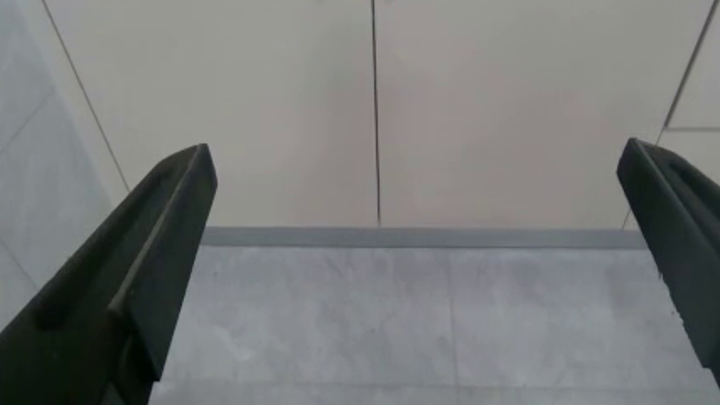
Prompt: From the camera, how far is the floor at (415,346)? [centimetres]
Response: 85.7 centimetres

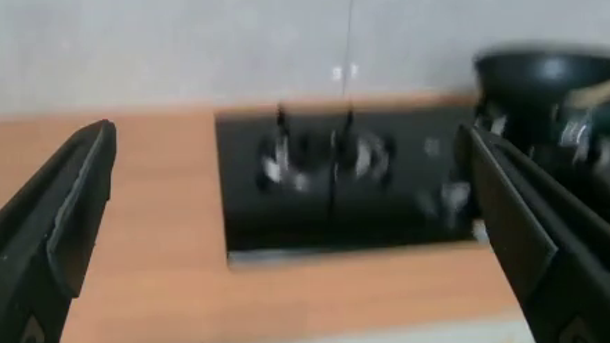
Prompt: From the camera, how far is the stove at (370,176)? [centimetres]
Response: 66.3 centimetres

